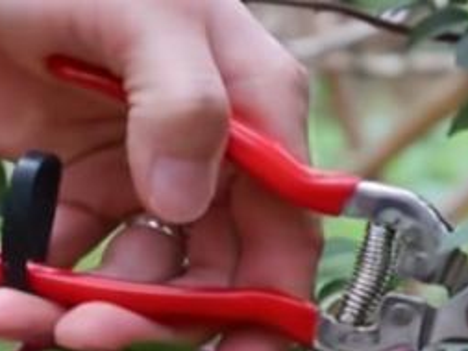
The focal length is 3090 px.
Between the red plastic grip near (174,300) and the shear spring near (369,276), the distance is 0.051 meters.
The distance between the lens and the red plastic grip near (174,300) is 0.803 meters.
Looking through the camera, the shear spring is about 0.804 meters away.
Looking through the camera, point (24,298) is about 0.799 meters away.
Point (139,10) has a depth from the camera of 0.790 meters.
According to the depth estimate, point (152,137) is 0.773 meters from the camera.
